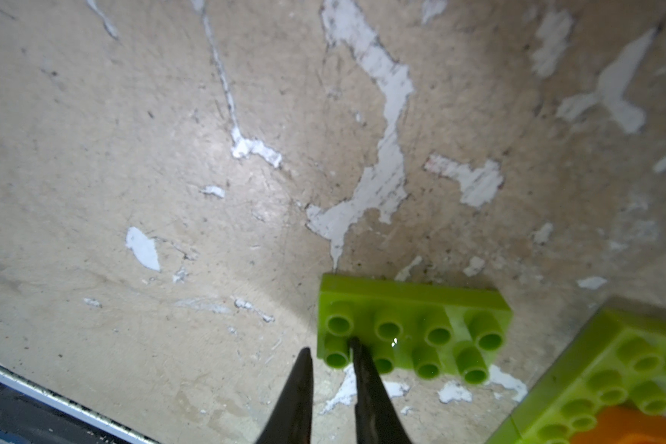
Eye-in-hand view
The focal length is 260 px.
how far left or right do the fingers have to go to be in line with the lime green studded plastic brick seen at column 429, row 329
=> 31 mm right
